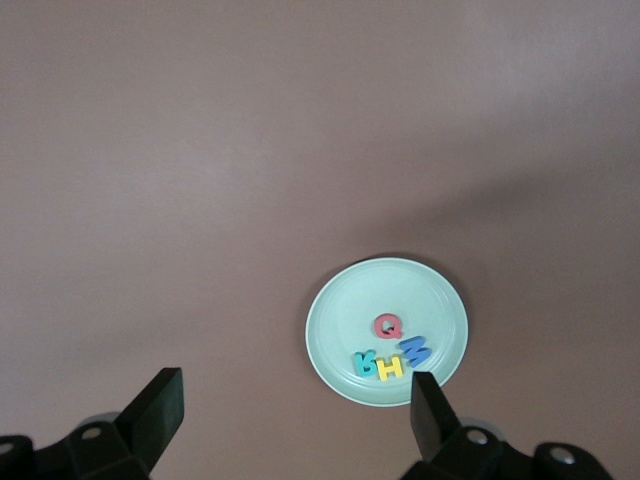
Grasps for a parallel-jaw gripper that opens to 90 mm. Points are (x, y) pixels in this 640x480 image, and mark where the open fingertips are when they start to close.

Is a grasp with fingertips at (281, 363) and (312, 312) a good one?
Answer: No

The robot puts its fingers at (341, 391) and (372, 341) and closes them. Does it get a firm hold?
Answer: Yes

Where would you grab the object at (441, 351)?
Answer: [[408, 332], [436, 377]]

